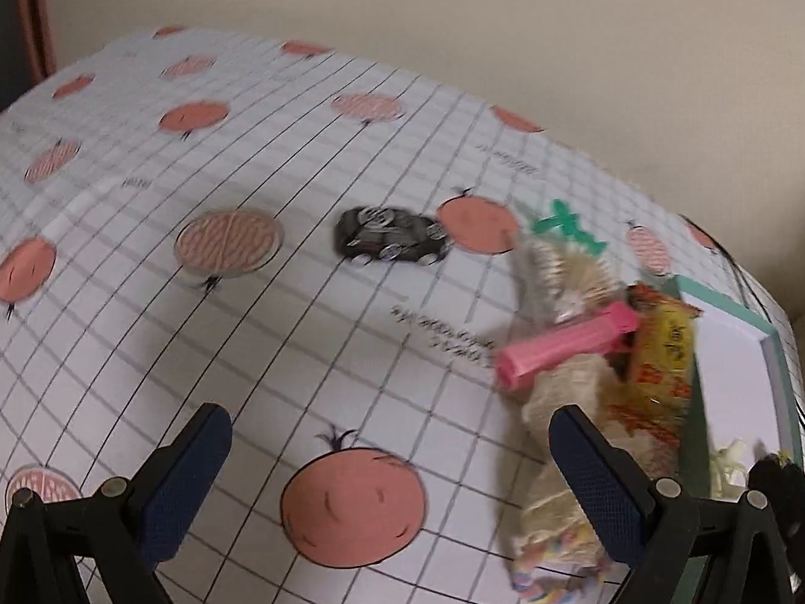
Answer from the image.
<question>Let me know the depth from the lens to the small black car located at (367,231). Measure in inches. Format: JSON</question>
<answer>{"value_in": 8.7}</answer>
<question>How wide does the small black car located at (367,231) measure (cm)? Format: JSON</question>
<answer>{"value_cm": 3.3}</answer>
